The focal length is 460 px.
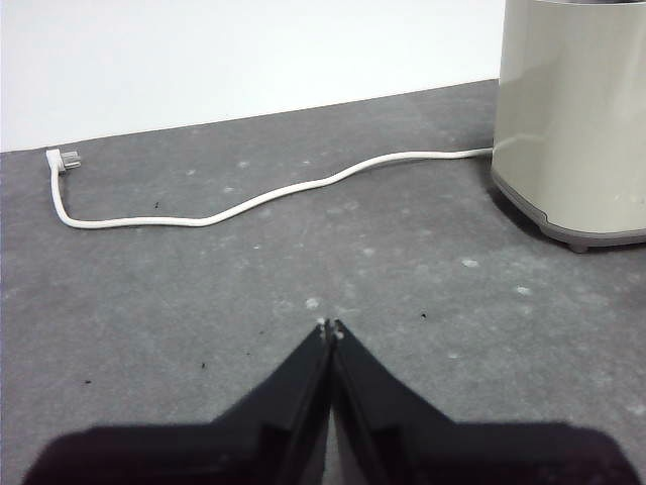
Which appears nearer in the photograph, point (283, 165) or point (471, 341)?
point (471, 341)

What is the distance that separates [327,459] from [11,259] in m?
0.376

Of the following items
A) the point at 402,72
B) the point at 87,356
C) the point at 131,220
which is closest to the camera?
the point at 87,356

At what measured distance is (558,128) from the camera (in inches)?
12.08

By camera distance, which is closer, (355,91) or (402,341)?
(402,341)

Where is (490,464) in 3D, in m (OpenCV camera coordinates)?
(0.018, 0.025, 0.052)

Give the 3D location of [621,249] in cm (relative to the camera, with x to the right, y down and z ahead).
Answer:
(21.6, 0.4, 34.2)

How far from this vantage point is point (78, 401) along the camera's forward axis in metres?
0.279

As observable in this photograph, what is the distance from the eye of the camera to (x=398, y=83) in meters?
0.768

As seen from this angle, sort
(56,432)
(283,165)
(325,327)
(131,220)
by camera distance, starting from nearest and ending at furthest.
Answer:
(325,327) < (56,432) < (131,220) < (283,165)

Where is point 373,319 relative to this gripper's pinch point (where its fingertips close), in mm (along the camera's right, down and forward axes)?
(29, 25, 176)

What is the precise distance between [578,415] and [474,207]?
222mm

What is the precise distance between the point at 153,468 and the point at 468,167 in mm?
484

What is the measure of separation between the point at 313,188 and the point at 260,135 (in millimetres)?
208

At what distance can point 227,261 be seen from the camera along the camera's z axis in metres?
0.389

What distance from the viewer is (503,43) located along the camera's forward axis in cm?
36.1

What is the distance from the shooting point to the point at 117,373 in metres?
0.294

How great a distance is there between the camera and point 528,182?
356 mm

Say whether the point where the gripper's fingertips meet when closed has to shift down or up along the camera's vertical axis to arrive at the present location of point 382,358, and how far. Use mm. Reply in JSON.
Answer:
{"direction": "down", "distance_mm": 43}

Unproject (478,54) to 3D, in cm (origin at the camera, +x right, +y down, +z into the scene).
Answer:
(24.7, -31.5, 76.7)

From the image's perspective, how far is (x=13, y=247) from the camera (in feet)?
1.489

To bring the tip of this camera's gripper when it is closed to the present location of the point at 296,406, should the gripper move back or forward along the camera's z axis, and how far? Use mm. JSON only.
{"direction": "back", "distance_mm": 48}

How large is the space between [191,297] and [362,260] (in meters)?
0.137

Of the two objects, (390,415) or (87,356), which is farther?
(87,356)

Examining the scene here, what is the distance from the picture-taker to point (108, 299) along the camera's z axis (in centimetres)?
36.3

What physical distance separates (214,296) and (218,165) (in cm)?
27.3

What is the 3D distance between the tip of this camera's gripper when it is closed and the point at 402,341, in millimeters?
167
